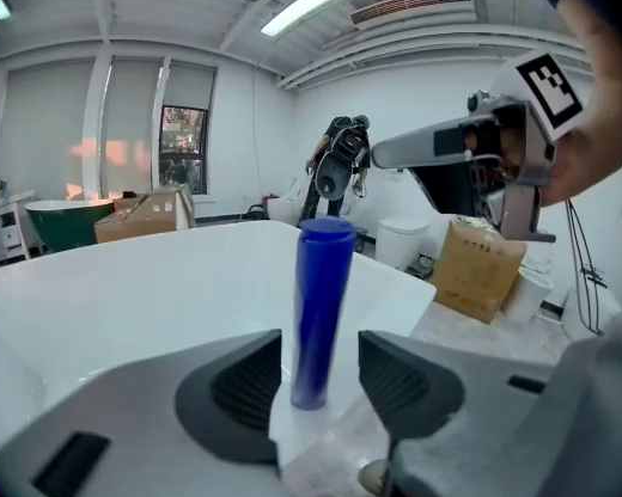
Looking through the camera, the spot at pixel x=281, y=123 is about 2.98 m away.
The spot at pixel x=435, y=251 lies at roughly 1.82 m from the camera.
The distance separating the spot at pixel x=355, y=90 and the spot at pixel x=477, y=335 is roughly 3.17 m.
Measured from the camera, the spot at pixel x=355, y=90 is 2.03 m away.
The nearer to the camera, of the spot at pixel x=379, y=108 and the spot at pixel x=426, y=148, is the spot at pixel x=426, y=148.
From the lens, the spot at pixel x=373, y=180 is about 2.22 m away.
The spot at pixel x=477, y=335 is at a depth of 0.88 m.
